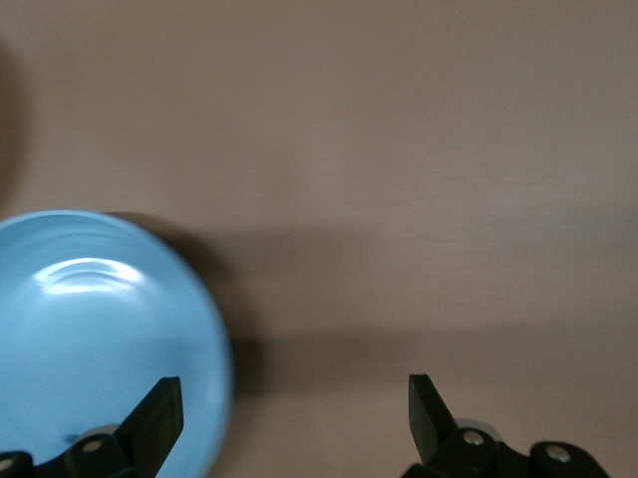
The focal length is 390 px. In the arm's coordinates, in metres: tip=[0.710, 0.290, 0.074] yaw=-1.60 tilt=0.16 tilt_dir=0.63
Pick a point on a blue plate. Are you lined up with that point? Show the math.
Blue plate: at (105, 313)
Spot straight below the gripper: (315, 337)
Gap right in the image ~ -0.135 m
Gap up in the image ~ 0.016 m
Image right, in the arm's axes = (cos(yaw), sin(yaw)) = (cos(-1.60), sin(-1.60)) = (-0.029, -1.000)
Image up, in the arm's axes = (-sin(yaw), cos(yaw)) = (1.000, -0.029)
Move = gap right * image right + gap up * image up = -0.135 * (-0.029, -1.000) + 0.016 * (1.000, -0.029) = (0.020, 0.135) m
New position = tip + move = (0.710, 0.290) + (0.020, 0.135) = (0.730, 0.425) m
Length of the move = sqrt(0.020**2 + 0.135**2) = 0.136 m
Lined up (within 0.02 m)? 0.136 >= 0.02, so no
